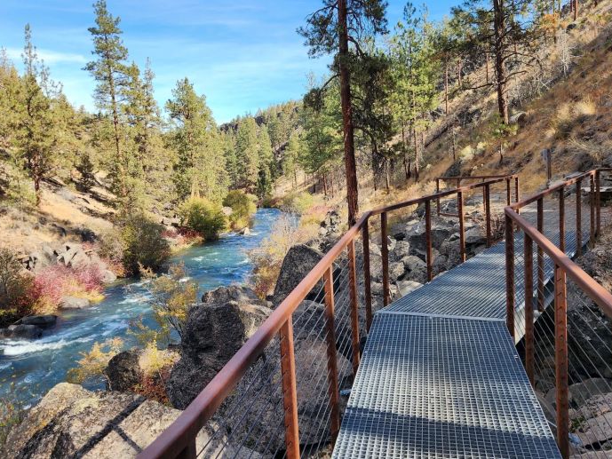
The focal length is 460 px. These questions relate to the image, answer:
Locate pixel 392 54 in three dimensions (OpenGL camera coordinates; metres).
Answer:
(5.74, 11.71, -30.93)

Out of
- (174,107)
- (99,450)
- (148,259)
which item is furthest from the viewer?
(174,107)

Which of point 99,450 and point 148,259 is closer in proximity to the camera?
point 99,450

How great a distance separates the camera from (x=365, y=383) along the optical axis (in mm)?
3721

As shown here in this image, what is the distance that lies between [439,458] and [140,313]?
46.7 ft

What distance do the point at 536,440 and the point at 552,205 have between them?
43.1ft

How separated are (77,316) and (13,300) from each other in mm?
2225

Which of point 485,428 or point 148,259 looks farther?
point 148,259

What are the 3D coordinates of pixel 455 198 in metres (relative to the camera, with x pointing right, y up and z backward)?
(6.41, 1.34, -20.02)

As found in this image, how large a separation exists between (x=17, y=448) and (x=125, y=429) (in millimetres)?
1454

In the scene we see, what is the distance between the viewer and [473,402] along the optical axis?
3.33 m

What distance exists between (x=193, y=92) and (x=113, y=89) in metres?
8.25

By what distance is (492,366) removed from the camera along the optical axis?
383cm

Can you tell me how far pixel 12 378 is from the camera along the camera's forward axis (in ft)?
35.0

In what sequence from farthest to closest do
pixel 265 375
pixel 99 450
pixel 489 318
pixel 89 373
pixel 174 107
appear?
pixel 174 107, pixel 89 373, pixel 265 375, pixel 489 318, pixel 99 450

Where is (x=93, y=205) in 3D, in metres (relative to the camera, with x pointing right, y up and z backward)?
(-15.70, 1.77, -33.24)

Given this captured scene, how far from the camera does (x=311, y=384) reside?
5.36 m

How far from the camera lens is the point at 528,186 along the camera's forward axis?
18.5 metres

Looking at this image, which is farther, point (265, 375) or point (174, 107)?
point (174, 107)

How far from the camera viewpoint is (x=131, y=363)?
28.3ft

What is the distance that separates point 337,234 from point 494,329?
12.1m

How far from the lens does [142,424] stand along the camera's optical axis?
411 centimetres

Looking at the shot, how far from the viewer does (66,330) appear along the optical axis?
46.6 ft
